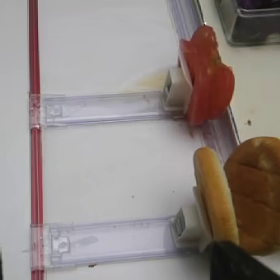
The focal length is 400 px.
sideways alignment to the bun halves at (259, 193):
113 mm to the right
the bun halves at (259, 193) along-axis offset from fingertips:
163 mm
